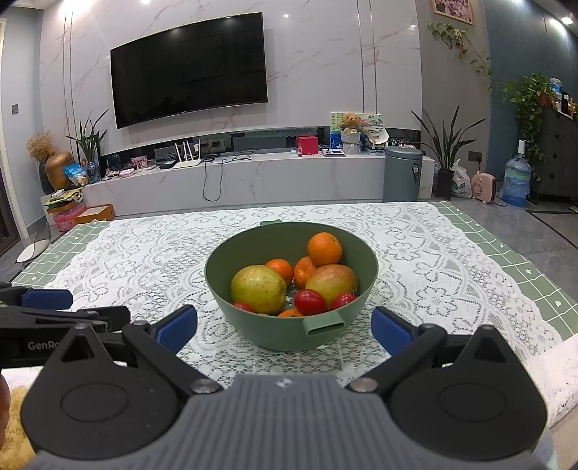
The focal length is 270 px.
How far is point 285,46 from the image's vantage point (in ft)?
5.169

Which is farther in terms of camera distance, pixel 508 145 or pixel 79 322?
pixel 508 145

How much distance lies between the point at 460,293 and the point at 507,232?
5.115 ft

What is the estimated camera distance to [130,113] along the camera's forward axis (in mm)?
1695

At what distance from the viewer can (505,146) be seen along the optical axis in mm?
1815

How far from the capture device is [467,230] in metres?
0.518

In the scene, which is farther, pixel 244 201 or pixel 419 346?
pixel 244 201

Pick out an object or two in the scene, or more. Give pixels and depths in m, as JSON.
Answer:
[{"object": "yellow-green pear", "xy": [258, 288], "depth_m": 0.310}, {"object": "grey bin", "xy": [403, 173], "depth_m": 1.539}, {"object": "mango", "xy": [333, 280], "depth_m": 0.309}, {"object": "green bowl", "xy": [260, 325], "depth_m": 0.238}]

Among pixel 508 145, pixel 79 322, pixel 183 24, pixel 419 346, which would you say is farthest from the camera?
pixel 508 145

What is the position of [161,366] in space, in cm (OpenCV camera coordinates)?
(-3.3, 3.3, 6.2)

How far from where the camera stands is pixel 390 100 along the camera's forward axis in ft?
5.770

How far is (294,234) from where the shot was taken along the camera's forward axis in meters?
0.394

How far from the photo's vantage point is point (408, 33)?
1467 mm

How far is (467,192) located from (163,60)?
2.578 meters

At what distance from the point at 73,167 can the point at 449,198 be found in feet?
10.455

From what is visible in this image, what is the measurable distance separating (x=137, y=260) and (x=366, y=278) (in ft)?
1.406

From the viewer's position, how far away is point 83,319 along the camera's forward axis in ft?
0.393

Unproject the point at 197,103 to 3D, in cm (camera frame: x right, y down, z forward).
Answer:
(-63.5, -100.7, 169.9)
